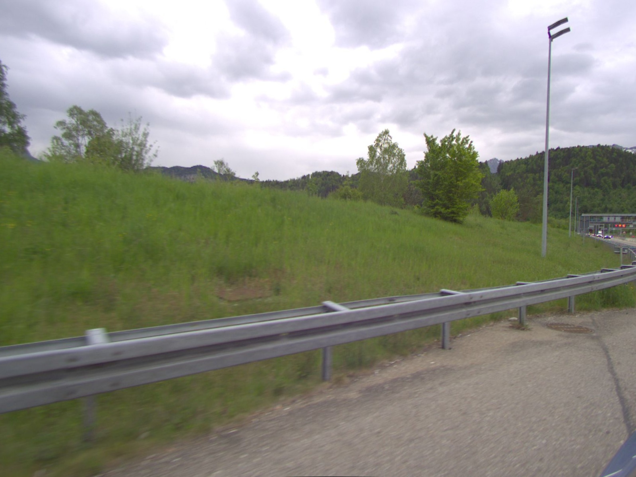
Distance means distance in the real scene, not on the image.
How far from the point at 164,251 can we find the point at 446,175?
850 inches

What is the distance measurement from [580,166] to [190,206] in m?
63.5

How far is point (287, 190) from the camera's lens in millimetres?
18404

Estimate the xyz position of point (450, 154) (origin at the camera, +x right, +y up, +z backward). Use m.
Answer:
(9.13, 5.53, -26.65)

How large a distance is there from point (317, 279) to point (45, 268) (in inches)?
162

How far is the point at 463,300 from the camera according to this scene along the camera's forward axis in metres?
8.55

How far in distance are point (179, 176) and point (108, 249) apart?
960cm

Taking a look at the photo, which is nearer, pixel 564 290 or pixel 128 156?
pixel 564 290

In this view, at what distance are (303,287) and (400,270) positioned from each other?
3.29 meters

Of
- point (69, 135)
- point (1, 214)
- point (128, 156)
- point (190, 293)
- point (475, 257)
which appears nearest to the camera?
point (190, 293)

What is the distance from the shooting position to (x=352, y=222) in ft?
45.6

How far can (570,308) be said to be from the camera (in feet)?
24.4

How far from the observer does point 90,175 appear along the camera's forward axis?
38.1 feet

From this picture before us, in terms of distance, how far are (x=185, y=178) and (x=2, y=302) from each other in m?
11.3

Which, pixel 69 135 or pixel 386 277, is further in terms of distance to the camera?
pixel 69 135

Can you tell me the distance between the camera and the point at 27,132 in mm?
26030

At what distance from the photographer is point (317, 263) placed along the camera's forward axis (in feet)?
28.1

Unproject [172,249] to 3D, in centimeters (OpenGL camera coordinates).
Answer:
(-260, -18, -721)

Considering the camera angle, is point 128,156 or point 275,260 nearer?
point 275,260

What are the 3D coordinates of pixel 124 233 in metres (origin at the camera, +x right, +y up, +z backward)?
(-3.40, 0.09, -7.08)

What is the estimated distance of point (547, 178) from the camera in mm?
17642

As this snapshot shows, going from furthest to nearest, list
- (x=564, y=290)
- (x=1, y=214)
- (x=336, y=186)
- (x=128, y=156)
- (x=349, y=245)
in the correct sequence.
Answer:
(x=336, y=186) > (x=128, y=156) > (x=349, y=245) > (x=1, y=214) > (x=564, y=290)

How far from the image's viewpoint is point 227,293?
572 centimetres
